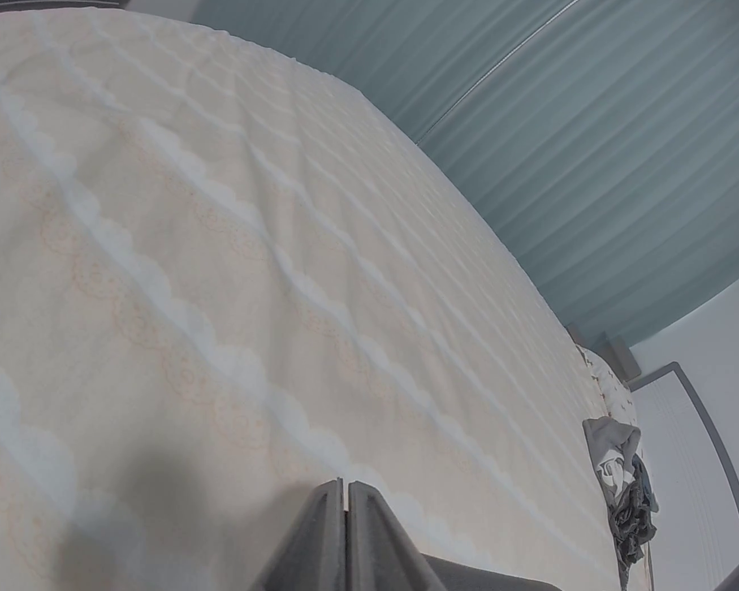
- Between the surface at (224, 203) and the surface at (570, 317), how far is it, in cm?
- Close to 197.7cm.
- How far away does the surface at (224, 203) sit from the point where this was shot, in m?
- Close to 0.168m.
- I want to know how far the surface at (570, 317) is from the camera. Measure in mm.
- It's about 1625mm away.
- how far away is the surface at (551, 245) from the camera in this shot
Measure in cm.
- Roughly 147.8cm.
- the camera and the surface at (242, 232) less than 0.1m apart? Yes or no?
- No
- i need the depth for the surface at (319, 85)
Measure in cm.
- 64.4cm from the camera.
